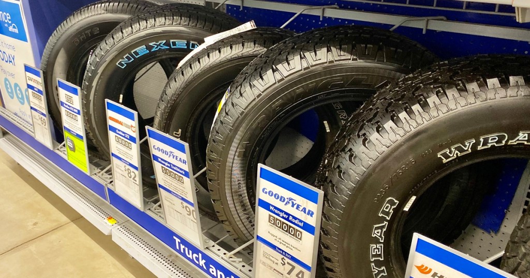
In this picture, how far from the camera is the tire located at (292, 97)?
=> Around 159.4 cm.
